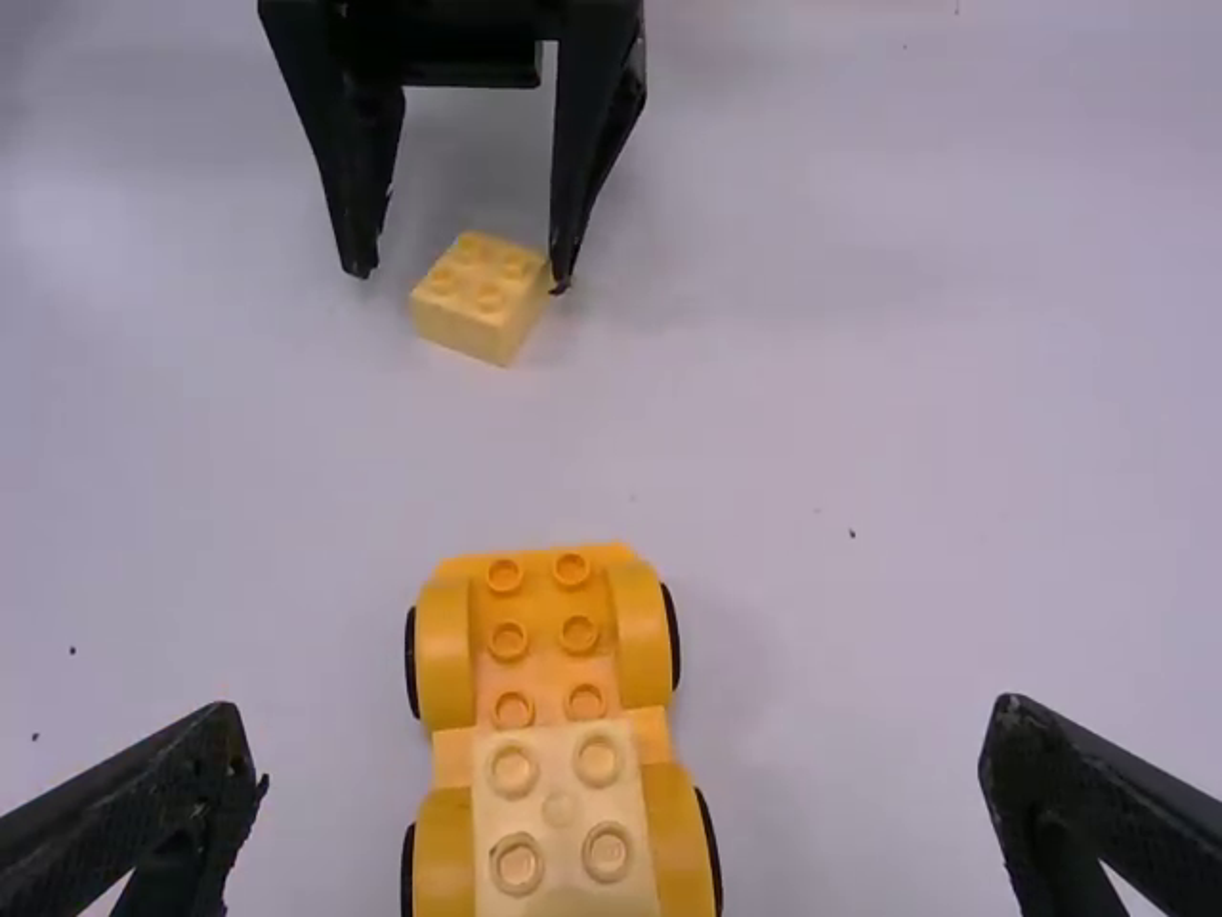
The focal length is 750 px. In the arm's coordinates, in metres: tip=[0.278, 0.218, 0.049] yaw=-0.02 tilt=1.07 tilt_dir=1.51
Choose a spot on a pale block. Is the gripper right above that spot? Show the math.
Pale block: at (556, 822)
Where the gripper would land: (599, 815)
Gap right in the picture ~ -0.008 m
Gap up in the picture ~ -0.002 m
Picture right, in the arm's axes = (cos(yaw), sin(yaw)) = (cos(-0.02), sin(-0.02)) = (1.000, -0.020)
Picture up, in the arm's axes = (-sin(yaw), cos(yaw)) = (0.020, 1.000)
Move = gap right * picture right + gap up * picture up = -0.008 * (1.000, -0.020) + (-0.002) * (0.020, 1.000) = (-0.008, -0.002) m
New position = tip + move = (0.278, 0.218) + (-0.008, -0.002) = (0.270, 0.216) m
Length of the move = sqrt((-0.008)**2 + (-0.002)**2) = 0.008 m
Lined up (within 0.02 m)? 0.008 < 0.02, so yes
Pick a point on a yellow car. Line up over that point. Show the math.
Yellow car: at (545, 661)
Where the gripper would land: (599, 815)
Gap right in the picture ~ -0.012 m
Gap up in the picture ~ 0.035 m
Picture right, in the arm's axes = (cos(yaw), sin(yaw)) = (cos(-0.02), sin(-0.02)) = (1.000, -0.020)
Picture up, in the arm's axes = (-sin(yaw), cos(yaw)) = (0.020, 1.000)
Move = gap right * picture right + gap up * picture up = -0.012 * (1.000, -0.020) + 0.035 * (0.020, 1.000) = (-0.011, 0.035) m
New position = tip + move = (0.278, 0.218) + (-0.011, 0.035) = (0.267, 0.253) m
Length of the move = sqrt((-0.011)**2 + 0.035**2) = 0.037 m
Lined up before moving (within 0.02 m)? 0.037 >= 0.02, so no
